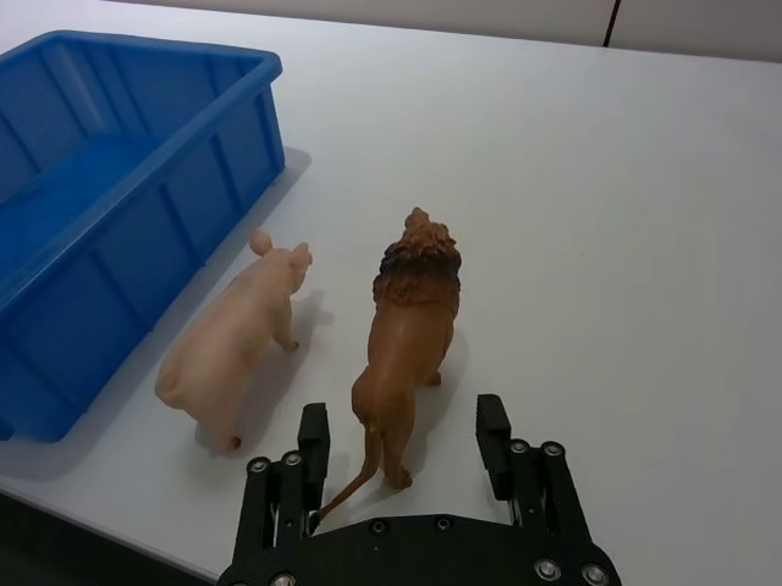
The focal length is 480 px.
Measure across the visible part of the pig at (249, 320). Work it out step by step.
True span ≈ 8.2 cm
Edges: (193, 417), (291, 249)
Apparent span = √((291 − 193)² + (417 − 249)²) = 194 px
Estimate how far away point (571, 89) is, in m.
0.390
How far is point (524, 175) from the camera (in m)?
0.316
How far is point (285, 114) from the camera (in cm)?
38.6
